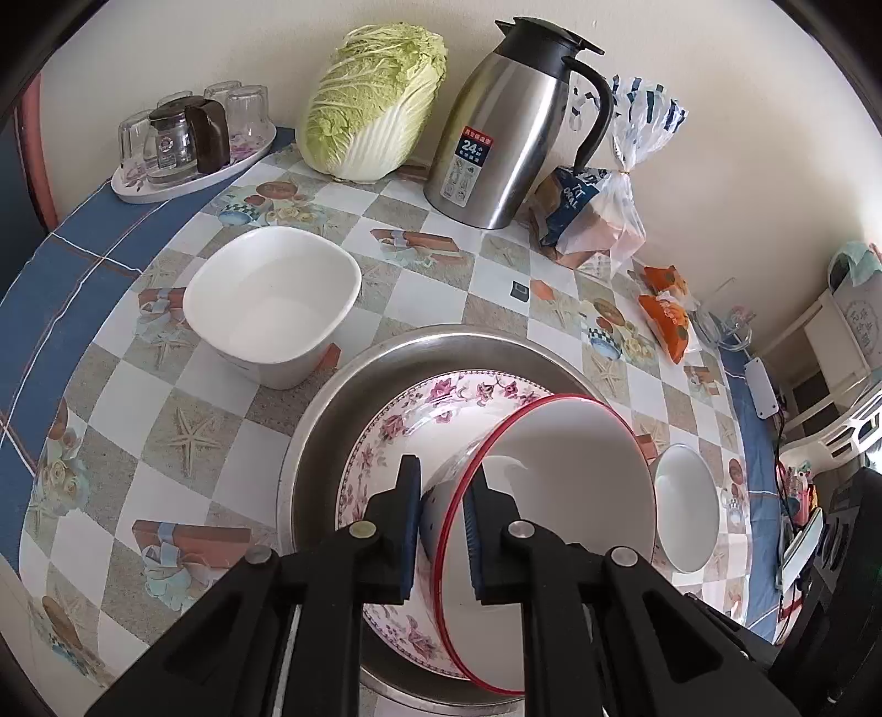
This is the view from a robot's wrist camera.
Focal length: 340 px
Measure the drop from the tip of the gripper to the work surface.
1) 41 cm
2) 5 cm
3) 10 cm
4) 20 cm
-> 3) 10 cm
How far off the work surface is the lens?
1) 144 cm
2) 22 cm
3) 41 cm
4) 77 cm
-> 2) 22 cm
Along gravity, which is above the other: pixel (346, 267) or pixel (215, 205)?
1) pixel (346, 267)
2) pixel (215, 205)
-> 1) pixel (346, 267)
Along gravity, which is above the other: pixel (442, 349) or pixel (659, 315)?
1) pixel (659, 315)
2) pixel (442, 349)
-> 2) pixel (442, 349)
